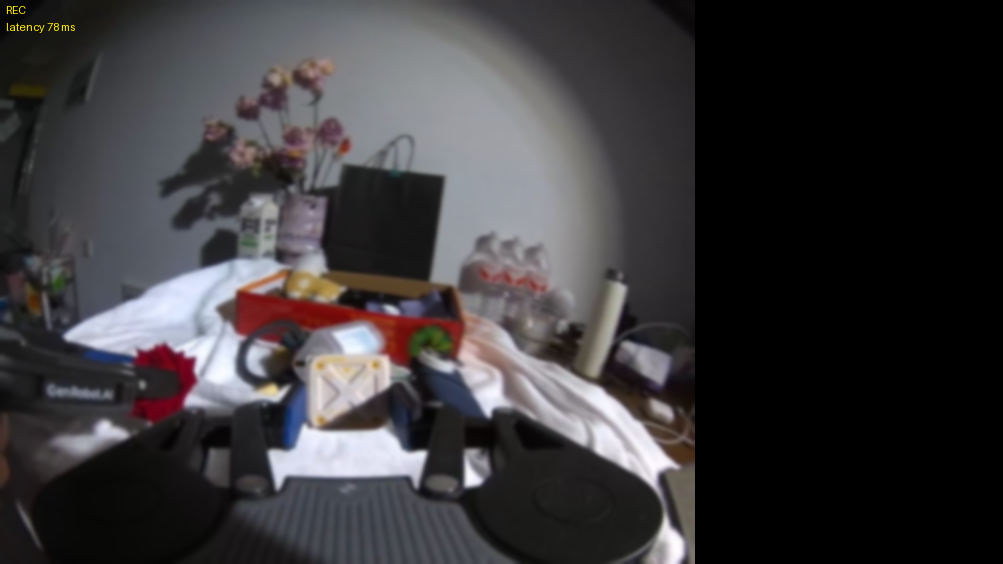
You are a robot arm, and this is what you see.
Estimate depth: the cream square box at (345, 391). 12.5 cm
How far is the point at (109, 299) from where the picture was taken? 125.5 cm
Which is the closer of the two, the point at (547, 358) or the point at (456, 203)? The point at (547, 358)
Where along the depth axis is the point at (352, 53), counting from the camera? 71.0 cm
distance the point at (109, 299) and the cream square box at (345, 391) 162.5 cm
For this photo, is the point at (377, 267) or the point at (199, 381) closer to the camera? The point at (199, 381)
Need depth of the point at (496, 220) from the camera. 73.1 cm
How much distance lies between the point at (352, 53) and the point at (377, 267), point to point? 64.9 cm
